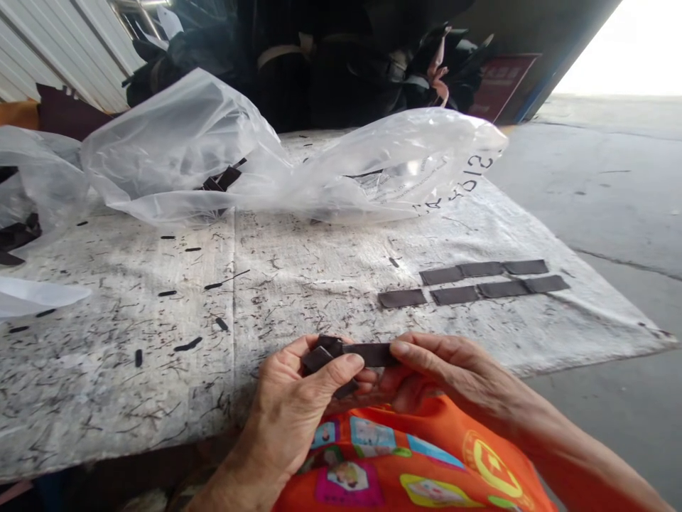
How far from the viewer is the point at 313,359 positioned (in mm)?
194

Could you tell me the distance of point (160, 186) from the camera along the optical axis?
0.872 ft

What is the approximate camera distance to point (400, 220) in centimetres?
34.7

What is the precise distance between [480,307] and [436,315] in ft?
0.18

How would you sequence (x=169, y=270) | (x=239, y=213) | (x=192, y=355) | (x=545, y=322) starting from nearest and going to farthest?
1. (x=192, y=355)
2. (x=169, y=270)
3. (x=545, y=322)
4. (x=239, y=213)

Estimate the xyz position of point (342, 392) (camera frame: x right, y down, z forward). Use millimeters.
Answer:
(0, 147, 185)

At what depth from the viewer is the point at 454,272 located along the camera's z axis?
302 mm

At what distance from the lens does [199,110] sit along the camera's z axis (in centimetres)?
22.0

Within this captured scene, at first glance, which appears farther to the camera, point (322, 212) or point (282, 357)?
point (322, 212)

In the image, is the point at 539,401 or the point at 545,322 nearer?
the point at 539,401

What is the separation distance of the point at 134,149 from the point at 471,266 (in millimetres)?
430

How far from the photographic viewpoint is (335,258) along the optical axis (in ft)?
0.96

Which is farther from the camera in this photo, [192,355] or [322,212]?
[322,212]

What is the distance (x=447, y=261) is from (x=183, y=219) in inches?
14.06

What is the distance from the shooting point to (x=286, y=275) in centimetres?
26.8

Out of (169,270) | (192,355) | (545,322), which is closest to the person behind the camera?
(192,355)

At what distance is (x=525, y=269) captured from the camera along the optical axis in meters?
0.32

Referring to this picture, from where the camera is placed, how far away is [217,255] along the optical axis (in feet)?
0.90

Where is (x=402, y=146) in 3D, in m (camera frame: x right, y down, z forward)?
(0.064, -0.156, 0.248)

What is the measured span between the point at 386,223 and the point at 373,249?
68 millimetres

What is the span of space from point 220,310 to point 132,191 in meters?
0.22

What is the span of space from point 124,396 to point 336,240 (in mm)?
302

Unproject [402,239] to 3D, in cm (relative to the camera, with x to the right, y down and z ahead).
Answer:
(8.2, -3.1, 32.1)
